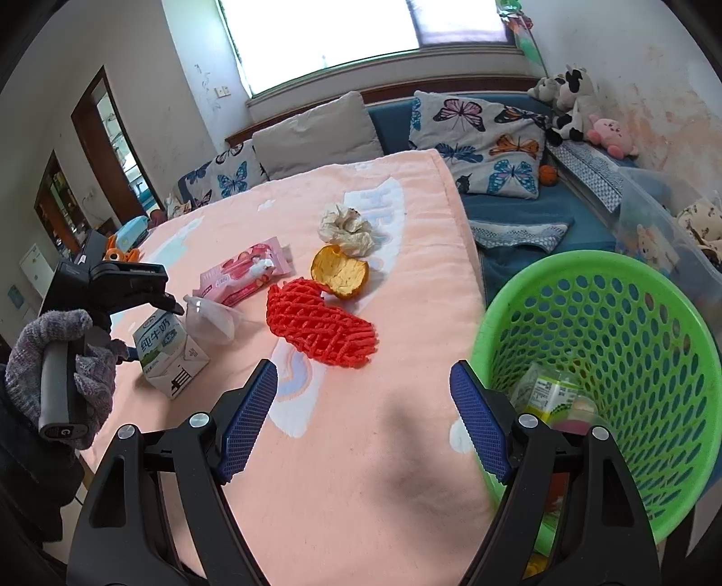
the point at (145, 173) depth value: 155 cm
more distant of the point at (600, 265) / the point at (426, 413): the point at (600, 265)
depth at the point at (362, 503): 13 cm
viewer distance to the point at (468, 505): 11 cm
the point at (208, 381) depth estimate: 23 cm
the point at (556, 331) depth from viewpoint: 25 cm
